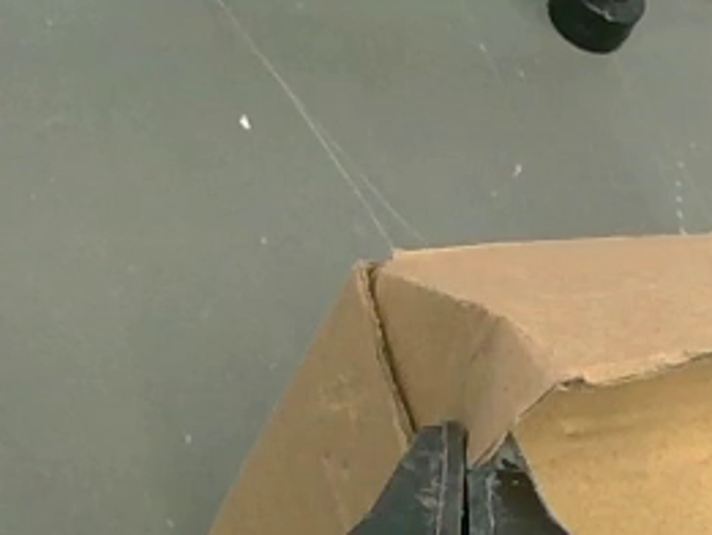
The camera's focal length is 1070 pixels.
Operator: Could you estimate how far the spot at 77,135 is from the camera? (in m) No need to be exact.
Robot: 0.38 m
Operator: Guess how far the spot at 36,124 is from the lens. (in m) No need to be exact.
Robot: 0.38 m
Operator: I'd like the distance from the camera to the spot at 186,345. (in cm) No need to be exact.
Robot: 35 cm
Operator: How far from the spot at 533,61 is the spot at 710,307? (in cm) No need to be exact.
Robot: 34 cm
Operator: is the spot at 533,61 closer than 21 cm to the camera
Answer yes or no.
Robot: no
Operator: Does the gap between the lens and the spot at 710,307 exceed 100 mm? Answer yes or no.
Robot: yes
